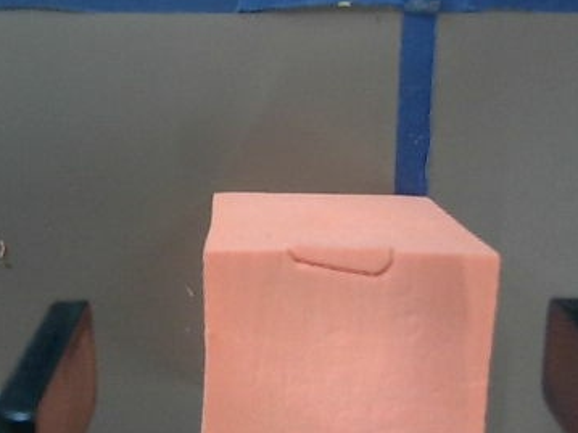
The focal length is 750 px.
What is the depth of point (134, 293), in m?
0.22
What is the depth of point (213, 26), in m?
0.21
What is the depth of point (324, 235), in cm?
16.6
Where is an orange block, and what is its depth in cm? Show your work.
Position in the image: (351, 301)
Opposite edges: (206, 352), (488, 362)
Size in the image = sqrt((488 - 206)**2 + (362 - 352)**2) = 282 px
True size ~ 5.9 cm
Distance = focal length * true size / size in the image = 750 * 5.9 / 282 = 15.7 cm
